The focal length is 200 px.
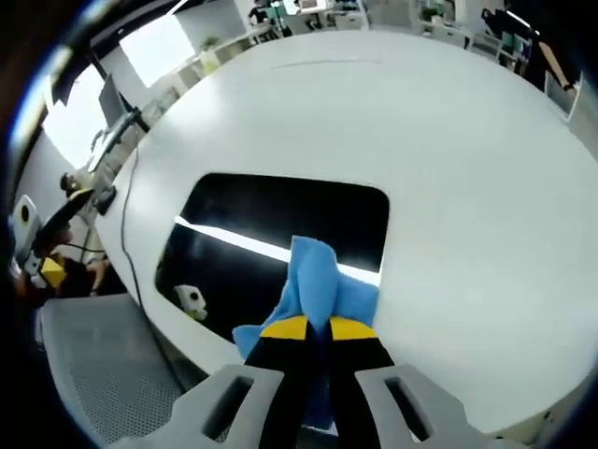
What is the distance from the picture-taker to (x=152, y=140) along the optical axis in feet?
1.29

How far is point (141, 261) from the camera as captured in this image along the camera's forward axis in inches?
7.88

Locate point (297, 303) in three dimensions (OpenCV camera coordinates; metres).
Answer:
(-0.007, 0.045, 0.112)

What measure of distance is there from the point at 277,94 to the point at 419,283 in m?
0.35

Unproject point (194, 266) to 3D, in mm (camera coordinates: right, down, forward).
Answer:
(-113, 37, 169)

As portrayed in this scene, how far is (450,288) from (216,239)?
208mm

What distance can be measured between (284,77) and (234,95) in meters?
0.12

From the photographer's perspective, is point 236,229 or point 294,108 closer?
point 236,229

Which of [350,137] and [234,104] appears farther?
[234,104]

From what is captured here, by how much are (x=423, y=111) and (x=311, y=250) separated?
0.804 ft

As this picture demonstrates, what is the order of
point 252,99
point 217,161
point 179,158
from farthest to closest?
point 252,99
point 179,158
point 217,161

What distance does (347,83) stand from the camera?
264 millimetres

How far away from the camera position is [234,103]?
321 millimetres

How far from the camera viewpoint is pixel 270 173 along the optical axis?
0.656 feet

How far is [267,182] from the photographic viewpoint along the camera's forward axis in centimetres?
19.1

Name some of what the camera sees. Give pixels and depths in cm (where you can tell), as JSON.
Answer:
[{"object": "blue cleaning cloth", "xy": [314, 281], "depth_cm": 11.1}, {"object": "grey mesh chair seat", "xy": [111, 373]}, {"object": "dark rectangular mirror", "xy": [272, 238]}, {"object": "white round table", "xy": [448, 159], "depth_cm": 16.2}]

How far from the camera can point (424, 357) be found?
0.10 m

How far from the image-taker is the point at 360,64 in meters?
0.31
